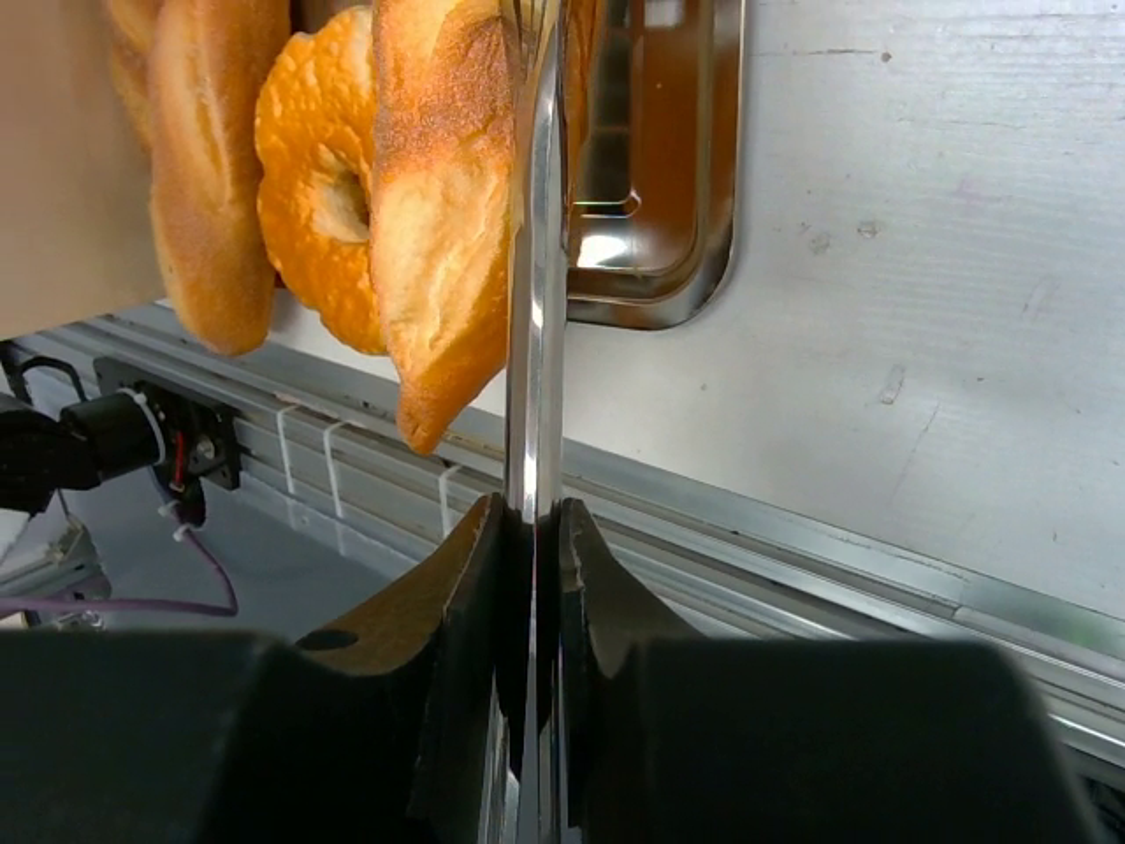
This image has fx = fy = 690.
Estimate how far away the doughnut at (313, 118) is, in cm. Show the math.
Real size: about 11.7 cm
Edge pixels: (311, 36), (322, 320)
Size in the image = sqrt((322 - 311)^2 + (320 - 36)^2) = 284 px
Distance from the camera = focal length * real size / size in the image = 690 * 11.7 / 284 = 28.4 cm
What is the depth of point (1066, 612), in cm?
23.4
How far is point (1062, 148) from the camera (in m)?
0.182
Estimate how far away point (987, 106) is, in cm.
18.8
